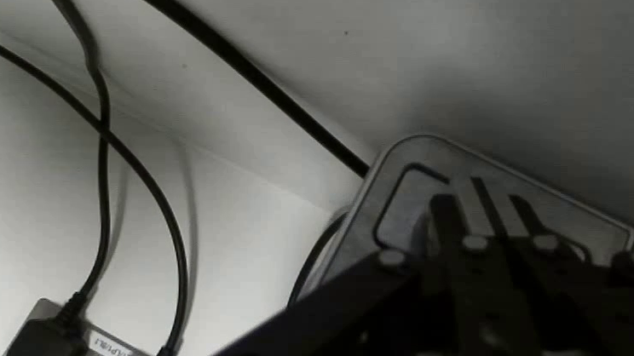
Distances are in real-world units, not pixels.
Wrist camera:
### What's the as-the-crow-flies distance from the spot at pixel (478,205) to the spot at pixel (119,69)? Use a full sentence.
A string stretched from the spot at pixel (478,205) to the spot at pixel (119,69) would measure 29.8 centimeters.

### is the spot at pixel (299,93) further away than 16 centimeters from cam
Yes

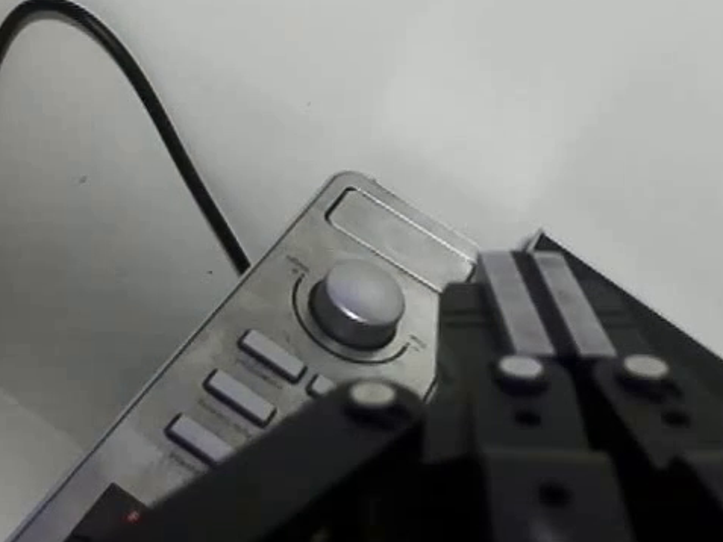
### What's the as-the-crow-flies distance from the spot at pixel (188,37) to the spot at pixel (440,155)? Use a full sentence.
A string stretched from the spot at pixel (188,37) to the spot at pixel (440,155) would measure 12.2 centimeters.

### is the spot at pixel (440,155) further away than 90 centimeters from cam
No

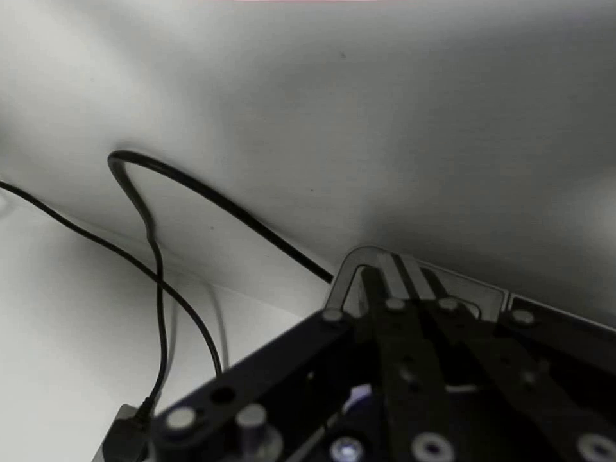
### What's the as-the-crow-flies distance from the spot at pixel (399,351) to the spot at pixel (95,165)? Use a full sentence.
A string stretched from the spot at pixel (399,351) to the spot at pixel (95,165) would measure 30.0 centimeters.

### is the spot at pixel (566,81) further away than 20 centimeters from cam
No

